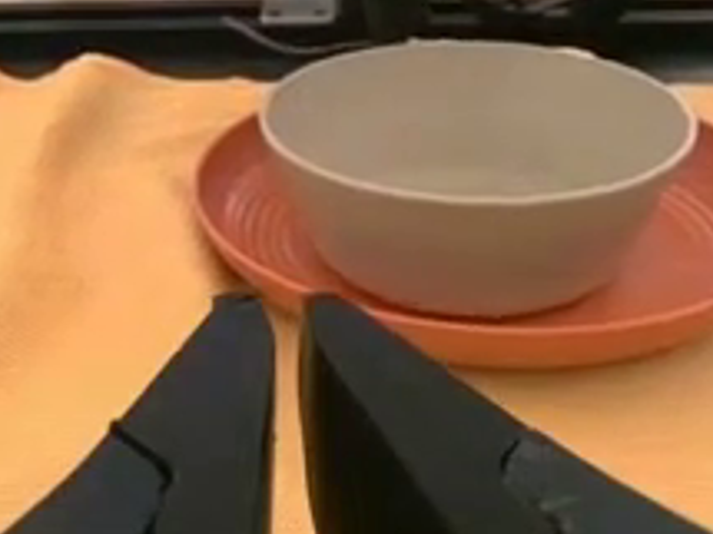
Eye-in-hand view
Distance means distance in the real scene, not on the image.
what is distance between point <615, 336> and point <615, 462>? approx. 4.7 cm
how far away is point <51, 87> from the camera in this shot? approx. 61.3 cm
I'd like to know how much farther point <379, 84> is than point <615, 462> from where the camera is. approx. 14.5 cm
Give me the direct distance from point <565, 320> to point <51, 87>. approx. 34.4 cm
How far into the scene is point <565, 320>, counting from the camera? approx. 42.1 cm
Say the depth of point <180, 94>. approx. 64.2 cm
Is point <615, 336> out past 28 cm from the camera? yes
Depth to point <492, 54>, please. approx. 52.1 cm
